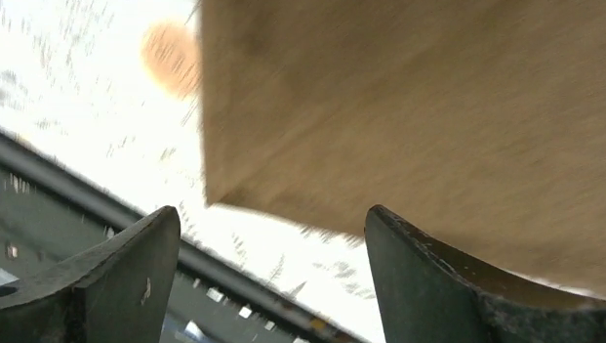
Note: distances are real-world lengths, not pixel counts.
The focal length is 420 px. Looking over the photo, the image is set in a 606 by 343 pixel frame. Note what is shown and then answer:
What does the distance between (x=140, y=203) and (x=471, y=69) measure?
0.701ft

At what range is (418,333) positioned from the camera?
0.102m

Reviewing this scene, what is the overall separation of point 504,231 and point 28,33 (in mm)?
279

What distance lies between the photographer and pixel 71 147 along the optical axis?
0.868ft

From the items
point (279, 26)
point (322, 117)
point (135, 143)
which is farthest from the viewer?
point (135, 143)

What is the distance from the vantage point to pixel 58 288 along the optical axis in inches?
2.94

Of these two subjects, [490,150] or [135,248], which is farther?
[490,150]

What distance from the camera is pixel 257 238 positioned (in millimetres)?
268

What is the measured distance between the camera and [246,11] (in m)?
0.187

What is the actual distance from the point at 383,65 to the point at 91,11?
15.2 centimetres

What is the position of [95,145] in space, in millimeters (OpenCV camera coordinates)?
(-132, -17, 258)

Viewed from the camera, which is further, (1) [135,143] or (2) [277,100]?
(1) [135,143]

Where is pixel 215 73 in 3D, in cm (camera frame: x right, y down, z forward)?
(-4.5, -4.9, 21.1)

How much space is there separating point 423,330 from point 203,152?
6.71 inches

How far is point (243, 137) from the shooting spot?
0.738 feet

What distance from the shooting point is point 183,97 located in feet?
0.740

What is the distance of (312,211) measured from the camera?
240 mm

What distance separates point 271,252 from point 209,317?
9.5cm

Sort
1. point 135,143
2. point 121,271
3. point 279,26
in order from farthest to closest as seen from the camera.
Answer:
point 135,143, point 279,26, point 121,271

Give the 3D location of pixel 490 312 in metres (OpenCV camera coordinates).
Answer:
(0.029, 0.022, 0.068)

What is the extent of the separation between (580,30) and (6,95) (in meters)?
0.307

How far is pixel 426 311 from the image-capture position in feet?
0.314

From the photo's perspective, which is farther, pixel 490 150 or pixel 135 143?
pixel 135 143
